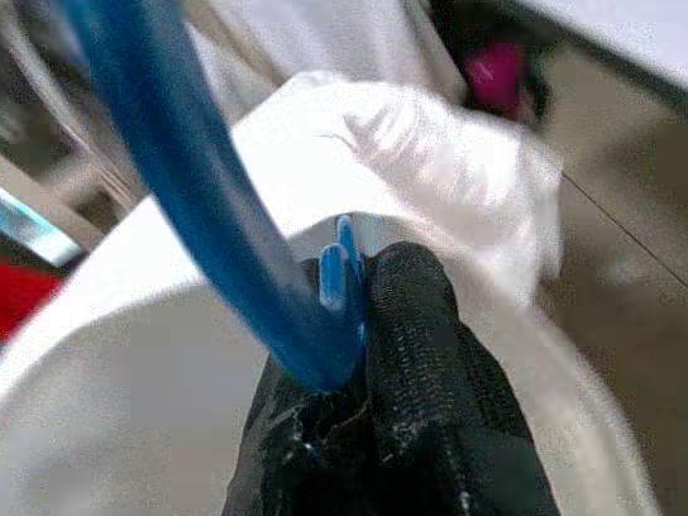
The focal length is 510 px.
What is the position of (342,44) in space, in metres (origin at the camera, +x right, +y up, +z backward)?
(-0.002, 0.224, -0.528)

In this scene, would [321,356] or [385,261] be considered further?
[385,261]

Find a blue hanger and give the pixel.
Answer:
[156, 132]

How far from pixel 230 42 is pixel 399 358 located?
1.521 ft

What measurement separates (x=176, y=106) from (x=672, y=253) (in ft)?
3.531

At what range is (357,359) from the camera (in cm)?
6.5

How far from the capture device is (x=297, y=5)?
51.4cm

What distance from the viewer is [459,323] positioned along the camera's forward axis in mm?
71

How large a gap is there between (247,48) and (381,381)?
0.480 m

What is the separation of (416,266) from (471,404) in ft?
0.091

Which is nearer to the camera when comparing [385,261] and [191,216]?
[191,216]

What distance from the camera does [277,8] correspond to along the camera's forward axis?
1.701ft

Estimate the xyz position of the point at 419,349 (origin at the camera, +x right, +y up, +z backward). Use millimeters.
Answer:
(9, -11, -64)

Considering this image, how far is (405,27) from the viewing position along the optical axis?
1.511ft

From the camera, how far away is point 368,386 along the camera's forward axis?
6.4 cm

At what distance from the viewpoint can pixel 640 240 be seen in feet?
3.191

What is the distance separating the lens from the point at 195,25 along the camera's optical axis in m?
0.436
